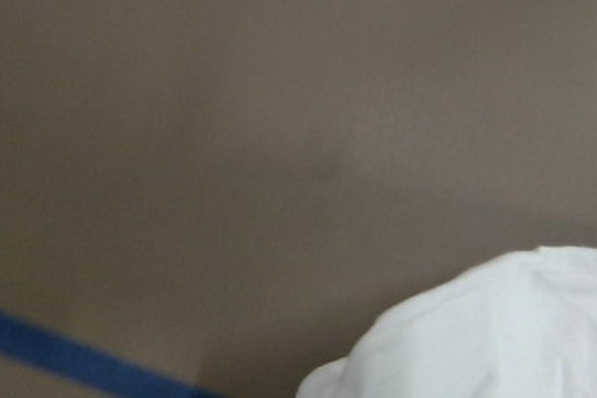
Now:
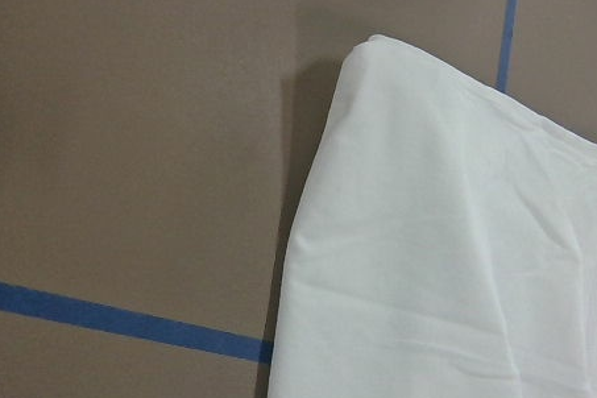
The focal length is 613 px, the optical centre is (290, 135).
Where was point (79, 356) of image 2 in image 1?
out of view
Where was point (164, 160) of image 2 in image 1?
[214, 155]
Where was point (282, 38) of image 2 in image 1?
[383, 23]
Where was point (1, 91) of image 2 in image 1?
[15, 46]
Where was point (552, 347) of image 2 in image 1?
out of view
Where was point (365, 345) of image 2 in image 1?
out of view
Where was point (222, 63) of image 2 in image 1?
[301, 45]
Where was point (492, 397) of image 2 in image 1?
out of view
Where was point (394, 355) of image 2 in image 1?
out of view
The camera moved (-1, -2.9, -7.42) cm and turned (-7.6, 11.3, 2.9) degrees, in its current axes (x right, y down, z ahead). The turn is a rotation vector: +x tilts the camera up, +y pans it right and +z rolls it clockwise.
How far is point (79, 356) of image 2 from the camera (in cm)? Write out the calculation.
Same point in image 1: out of view, so can't triangulate
Depth by eye ≈ 24.2 cm
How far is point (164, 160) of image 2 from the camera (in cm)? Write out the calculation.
Same point in image 1: (214, 155)
Lens distortion: small
Without the rotation = (214, 155) rotated by (7.6, -11.3, -2.9) degrees = (85, 79)
Disparity in y = 79 − 160 = -81 px
Pixels from centre = 79 − 135 = -56 px
Depth = (focal length × move down − pixels from centre × move ahead) / disparity = (613 × (-2.9) − (-56) × (-7.42)) / (-81) = (-1777.7 − 415.52) / (-81) = -2193.22 / (-81) = 27.1 cm
